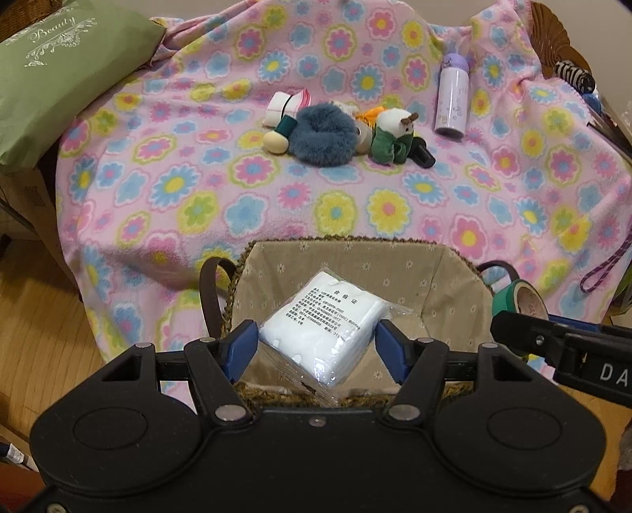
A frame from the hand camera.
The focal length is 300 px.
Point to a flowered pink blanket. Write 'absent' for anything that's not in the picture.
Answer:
(356,205)
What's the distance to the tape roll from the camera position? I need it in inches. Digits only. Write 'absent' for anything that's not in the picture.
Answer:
5.7
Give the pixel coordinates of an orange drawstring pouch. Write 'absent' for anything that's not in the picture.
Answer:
absent
